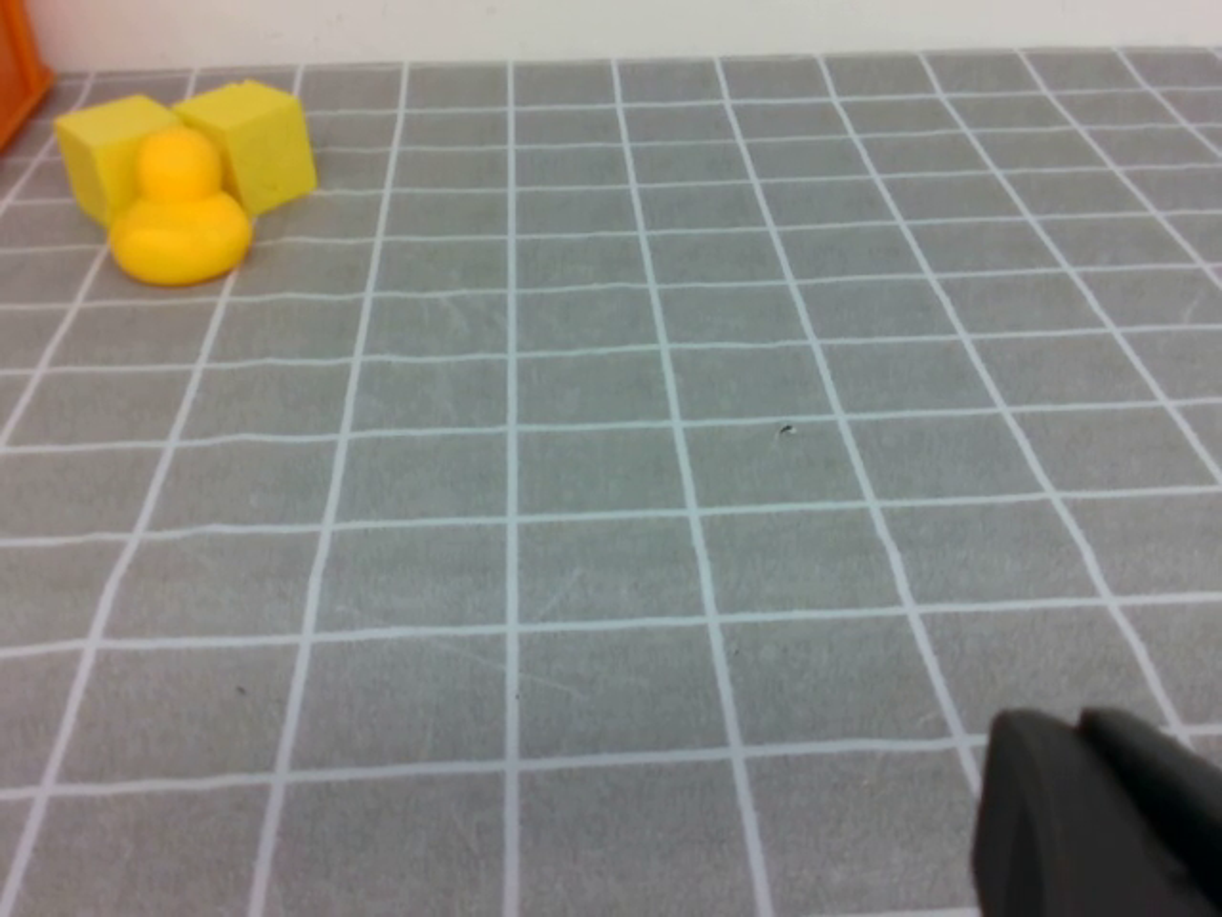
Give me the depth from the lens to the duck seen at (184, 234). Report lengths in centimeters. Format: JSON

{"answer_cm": 40}

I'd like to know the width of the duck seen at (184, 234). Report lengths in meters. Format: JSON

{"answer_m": 0.04}

